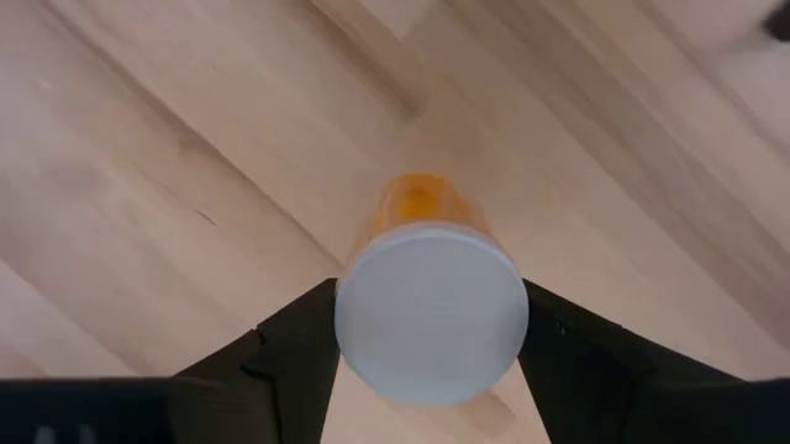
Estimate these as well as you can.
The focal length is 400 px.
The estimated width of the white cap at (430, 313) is 4.3 centimeters.
